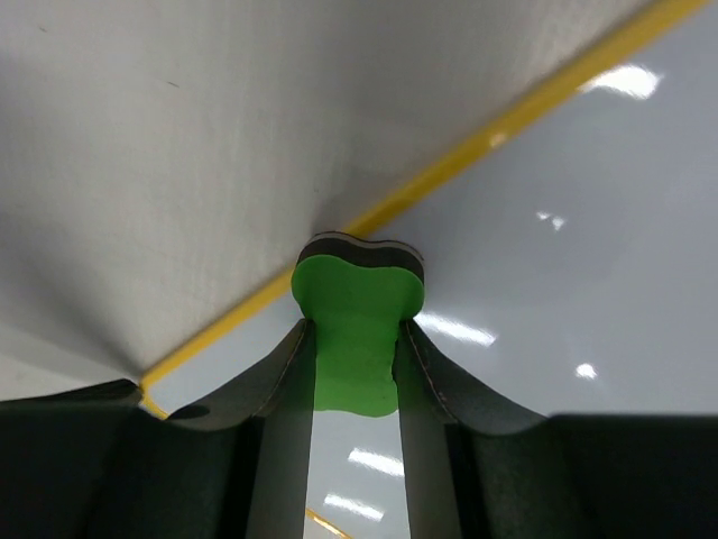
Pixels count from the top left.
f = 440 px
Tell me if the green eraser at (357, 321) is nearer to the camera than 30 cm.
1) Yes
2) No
1) Yes
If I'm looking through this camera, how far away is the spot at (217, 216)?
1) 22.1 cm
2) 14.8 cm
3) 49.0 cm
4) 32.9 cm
2) 14.8 cm
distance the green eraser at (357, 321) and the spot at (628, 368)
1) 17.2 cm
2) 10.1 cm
2) 10.1 cm
